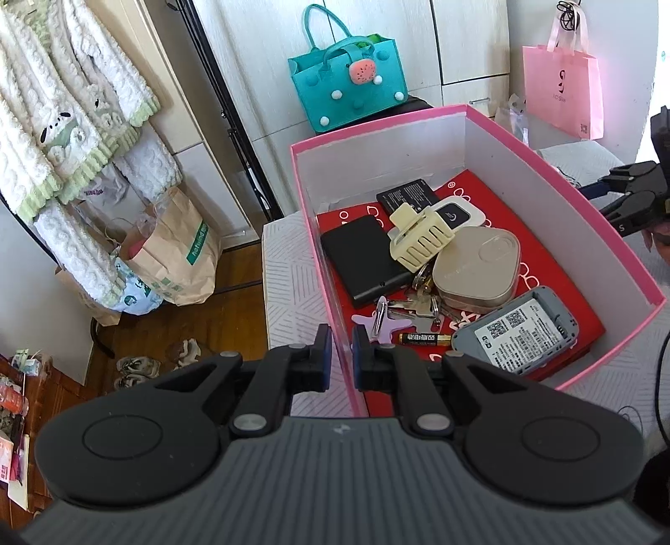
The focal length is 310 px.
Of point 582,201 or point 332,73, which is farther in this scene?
point 332,73

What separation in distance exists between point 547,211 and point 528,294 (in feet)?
0.25

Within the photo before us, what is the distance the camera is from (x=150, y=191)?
96.0 cm

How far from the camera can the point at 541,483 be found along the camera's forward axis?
3.5 cm

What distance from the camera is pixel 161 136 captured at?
0.94m

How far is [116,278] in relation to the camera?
2.304 ft

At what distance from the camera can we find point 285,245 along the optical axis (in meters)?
0.36

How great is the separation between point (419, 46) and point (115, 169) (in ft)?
3.90

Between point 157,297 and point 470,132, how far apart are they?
3.678 feet

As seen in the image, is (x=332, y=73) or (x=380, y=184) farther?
(x=332, y=73)

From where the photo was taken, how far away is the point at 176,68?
813 mm

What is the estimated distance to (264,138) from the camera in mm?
972

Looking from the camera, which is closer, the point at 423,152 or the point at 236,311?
the point at 423,152

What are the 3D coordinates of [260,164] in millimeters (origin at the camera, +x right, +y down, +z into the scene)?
(-280, -333, 1038)

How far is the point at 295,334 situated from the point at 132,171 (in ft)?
3.20

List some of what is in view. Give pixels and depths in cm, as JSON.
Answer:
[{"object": "pink box", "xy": [377, 125], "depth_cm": 30.6}, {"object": "battery", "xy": [423, 338], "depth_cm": 23.7}, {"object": "grey router", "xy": [519, 335], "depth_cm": 20.5}, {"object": "gold tin", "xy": [478, 263], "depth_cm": 24.3}, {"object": "pink paper bag", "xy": [561, 92], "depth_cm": 69.5}, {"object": "black case", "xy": [359, 260], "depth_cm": 29.1}]

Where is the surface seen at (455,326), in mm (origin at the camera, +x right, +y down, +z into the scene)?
(96, 56, 243)

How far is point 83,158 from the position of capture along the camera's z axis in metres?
0.54
